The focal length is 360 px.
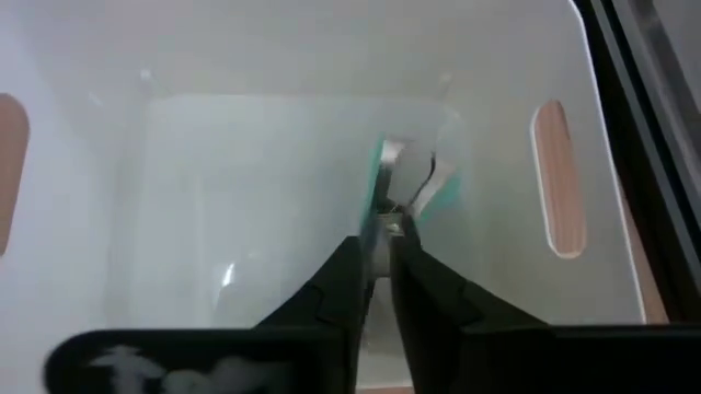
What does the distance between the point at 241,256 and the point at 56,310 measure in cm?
7.0

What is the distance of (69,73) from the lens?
134 millimetres

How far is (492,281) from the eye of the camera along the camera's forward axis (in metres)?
0.16

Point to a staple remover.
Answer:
(388, 169)

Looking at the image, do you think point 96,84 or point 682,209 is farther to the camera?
point 682,209

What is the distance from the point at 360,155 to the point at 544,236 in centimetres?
8.9

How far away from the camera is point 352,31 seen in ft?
0.47

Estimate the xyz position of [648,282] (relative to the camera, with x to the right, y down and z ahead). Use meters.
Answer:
(0.154, 0.044, 0.181)

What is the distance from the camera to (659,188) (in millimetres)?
181

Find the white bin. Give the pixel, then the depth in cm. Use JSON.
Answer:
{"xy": [275, 154], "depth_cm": 17.9}

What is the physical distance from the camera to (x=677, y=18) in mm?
209

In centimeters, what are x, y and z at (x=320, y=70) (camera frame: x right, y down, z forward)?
(-1.3, -5.8, 16.4)

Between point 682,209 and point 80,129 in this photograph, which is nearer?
point 80,129

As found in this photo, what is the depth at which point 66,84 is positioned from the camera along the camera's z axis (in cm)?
13.4

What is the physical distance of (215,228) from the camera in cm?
17.0

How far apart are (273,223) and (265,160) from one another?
0.03 meters

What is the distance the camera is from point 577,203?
12.2 centimetres

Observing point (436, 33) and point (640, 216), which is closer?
point (436, 33)

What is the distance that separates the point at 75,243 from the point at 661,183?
27.5 centimetres
